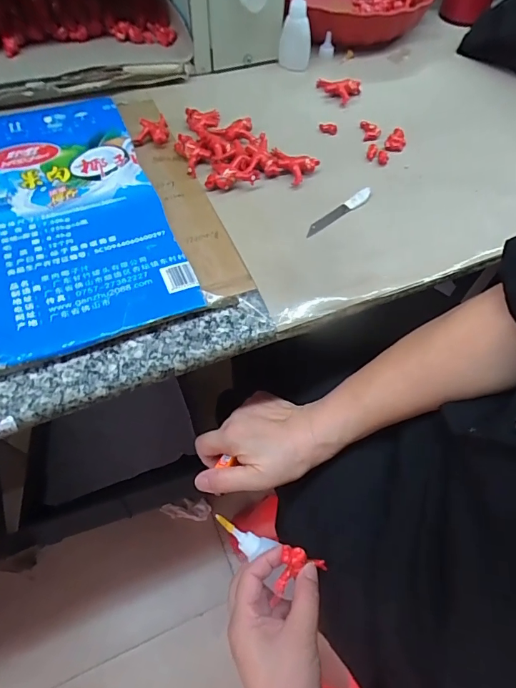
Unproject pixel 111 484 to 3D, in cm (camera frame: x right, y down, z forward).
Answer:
(-28.3, 27.2, 81.9)

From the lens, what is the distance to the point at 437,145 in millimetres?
424

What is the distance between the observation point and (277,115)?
0.460 metres

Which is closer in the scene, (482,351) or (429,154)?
(482,351)

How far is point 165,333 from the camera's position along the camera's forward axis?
0.308 meters

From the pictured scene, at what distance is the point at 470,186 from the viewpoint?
39.9cm

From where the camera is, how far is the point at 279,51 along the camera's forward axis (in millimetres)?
501

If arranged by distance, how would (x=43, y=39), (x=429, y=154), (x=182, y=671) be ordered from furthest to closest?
(x=182, y=671)
(x=43, y=39)
(x=429, y=154)

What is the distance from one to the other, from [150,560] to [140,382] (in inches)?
31.83

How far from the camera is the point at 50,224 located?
13.61 inches

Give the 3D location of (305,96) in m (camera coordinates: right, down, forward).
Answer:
(0.054, -0.280, 0.479)

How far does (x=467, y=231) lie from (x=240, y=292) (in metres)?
0.218

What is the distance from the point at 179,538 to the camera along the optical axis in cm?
95.7

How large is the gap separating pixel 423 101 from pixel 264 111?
0.179m

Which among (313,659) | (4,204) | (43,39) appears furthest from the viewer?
(43,39)

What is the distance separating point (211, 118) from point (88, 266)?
20.8 centimetres

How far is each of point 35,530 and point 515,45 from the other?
37.58 inches

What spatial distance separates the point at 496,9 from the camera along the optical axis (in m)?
0.494

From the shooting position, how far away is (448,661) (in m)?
0.222

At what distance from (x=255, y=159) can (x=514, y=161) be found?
0.255 m

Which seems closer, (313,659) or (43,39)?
(313,659)

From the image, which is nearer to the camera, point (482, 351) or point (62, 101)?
point (482, 351)

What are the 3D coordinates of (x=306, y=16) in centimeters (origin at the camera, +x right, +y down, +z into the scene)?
(5.3, -35.9, 46.3)
